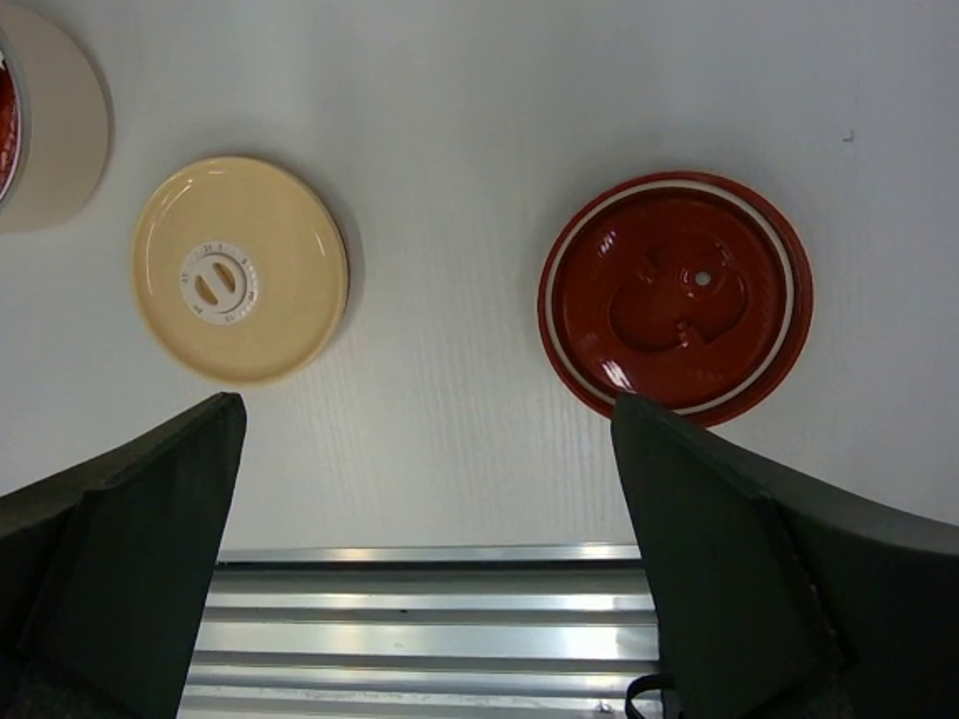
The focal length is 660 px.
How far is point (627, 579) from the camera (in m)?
0.335
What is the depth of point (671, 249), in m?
0.291
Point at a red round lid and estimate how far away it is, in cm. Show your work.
Position in the image: (677, 286)
Edges: (541, 282), (812, 309)
Apparent size = √((812 - 541)² + (309 - 282)²) = 272 px
Actual size ≈ 11.5 cm
Distance from the camera = focal length · actual size / apparent size = 660 · 11.5 / 272 = 27.9 cm
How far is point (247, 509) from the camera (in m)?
0.363
